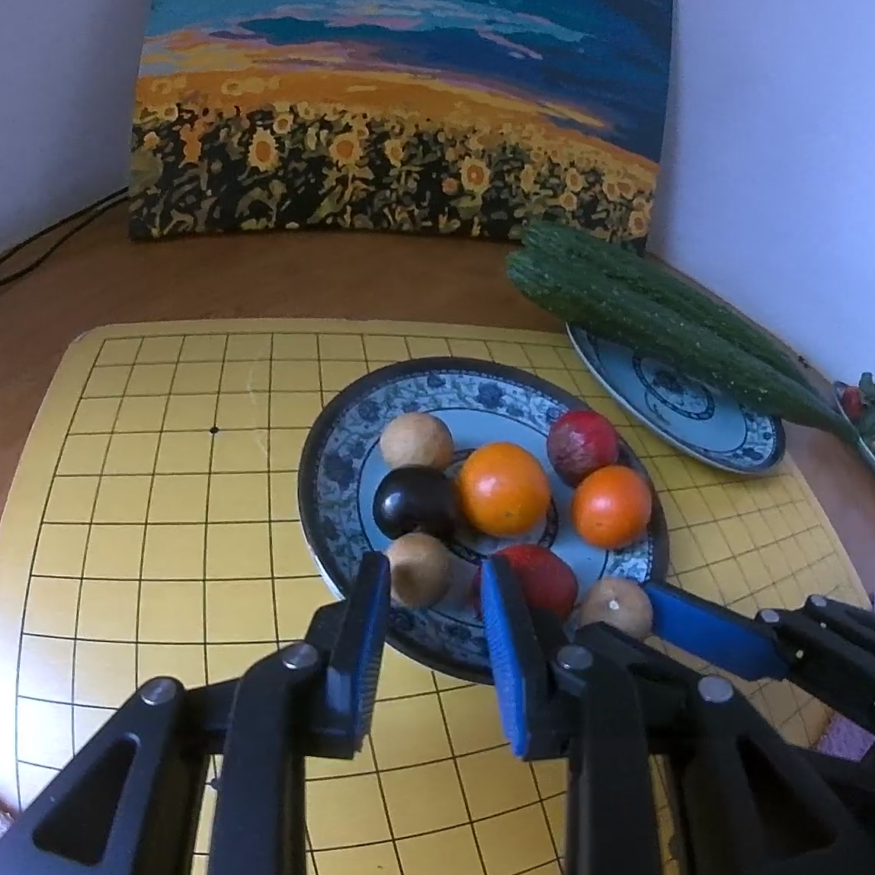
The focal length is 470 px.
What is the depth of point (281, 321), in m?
0.233
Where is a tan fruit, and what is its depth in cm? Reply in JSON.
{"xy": [419, 569], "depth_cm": 13.3}
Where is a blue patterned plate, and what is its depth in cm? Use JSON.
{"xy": [347, 446], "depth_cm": 17.8}
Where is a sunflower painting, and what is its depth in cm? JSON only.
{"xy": [400, 88], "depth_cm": 28.0}
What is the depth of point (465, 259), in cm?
34.2
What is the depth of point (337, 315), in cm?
25.5
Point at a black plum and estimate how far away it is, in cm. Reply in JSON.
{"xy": [413, 501], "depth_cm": 14.6}
